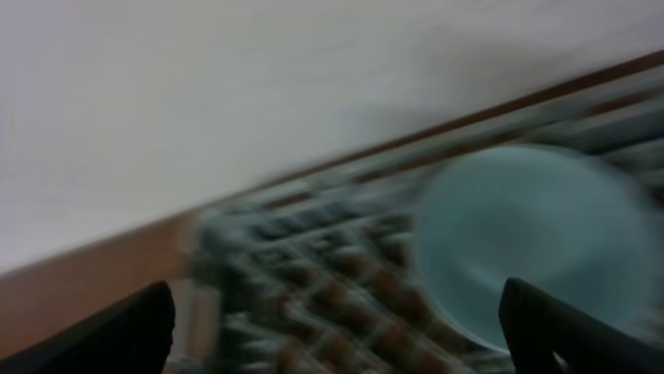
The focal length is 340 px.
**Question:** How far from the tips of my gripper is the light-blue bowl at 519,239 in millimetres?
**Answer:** 263

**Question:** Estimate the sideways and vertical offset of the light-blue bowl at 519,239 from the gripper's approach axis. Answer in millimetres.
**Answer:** right 167, then down 95

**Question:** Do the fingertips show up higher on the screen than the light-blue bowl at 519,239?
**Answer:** no

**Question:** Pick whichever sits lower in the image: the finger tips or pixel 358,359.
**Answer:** pixel 358,359

